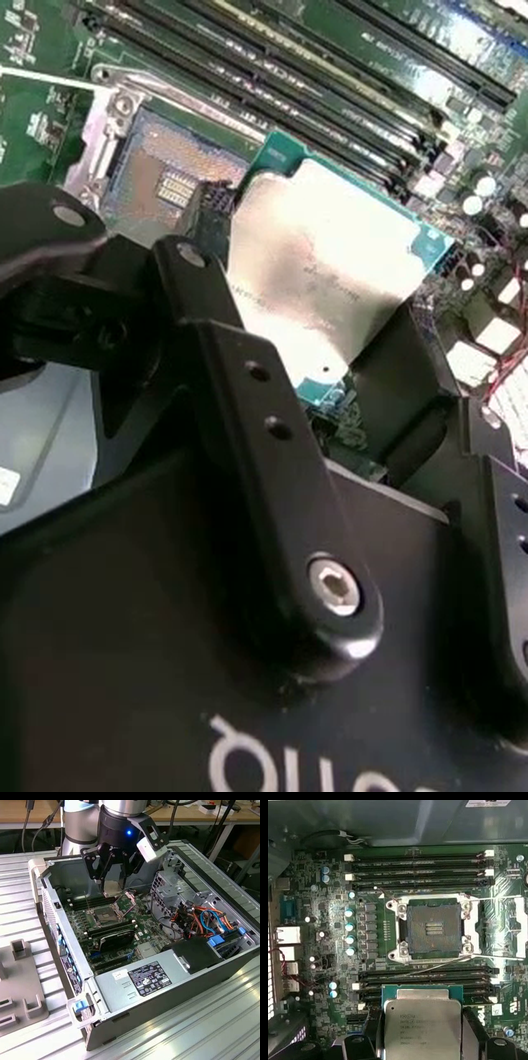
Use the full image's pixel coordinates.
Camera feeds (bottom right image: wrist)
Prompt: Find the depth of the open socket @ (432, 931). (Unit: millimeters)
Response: 303 mm

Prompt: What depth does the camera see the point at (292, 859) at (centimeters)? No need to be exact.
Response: 30 cm

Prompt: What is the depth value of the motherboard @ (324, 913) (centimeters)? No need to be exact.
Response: 31 cm

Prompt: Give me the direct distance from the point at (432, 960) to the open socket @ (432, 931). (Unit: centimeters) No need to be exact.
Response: 3 cm

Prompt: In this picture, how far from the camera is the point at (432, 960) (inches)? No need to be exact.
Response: 12 in

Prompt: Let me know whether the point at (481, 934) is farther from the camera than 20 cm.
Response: yes

